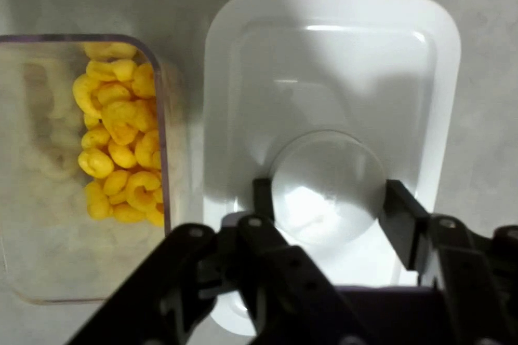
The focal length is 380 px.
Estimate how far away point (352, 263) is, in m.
0.182
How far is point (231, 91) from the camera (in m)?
0.155
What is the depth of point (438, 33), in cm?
15.0
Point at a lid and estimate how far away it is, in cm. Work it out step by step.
Pixel: (330, 77)
Endpoints: (205, 130), (445, 145)
Span in the image = sqrt((445 - 205)^2 + (145 - 130)^2) = 240 px
Actual span: about 10.4 cm
Depth = focal length * actual span / span in the image = 380 * 10.4 / 240 = 16.5 cm
